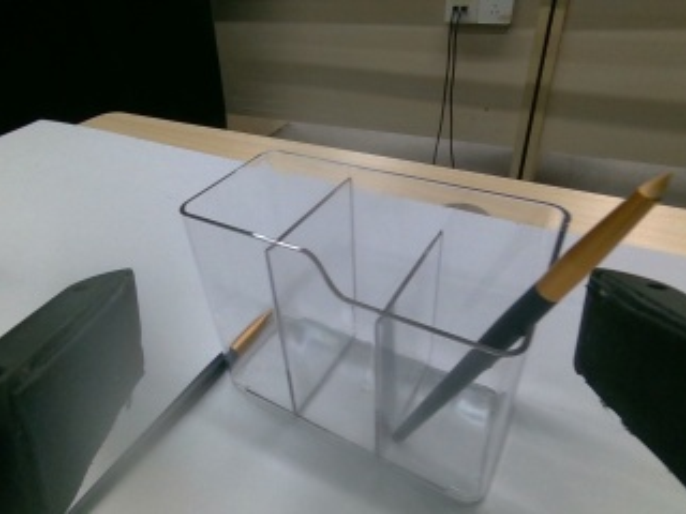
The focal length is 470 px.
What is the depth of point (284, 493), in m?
0.19
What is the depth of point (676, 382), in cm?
6.7
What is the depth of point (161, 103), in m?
1.27
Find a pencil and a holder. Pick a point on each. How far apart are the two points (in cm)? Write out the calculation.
Pencil: pixel (597, 243), depth ≈ 11.0 cm
Holder: pixel (382, 260), depth ≈ 21.2 cm
Offset in the image plane ≈ 3.7 cm
Depth offset = 21.2 - 11.0 = 10.2 cm
Straight-line distance = √(offset in the image plane² + depth offset²) = √(3.7² + 10.2²) = 10.9 cm
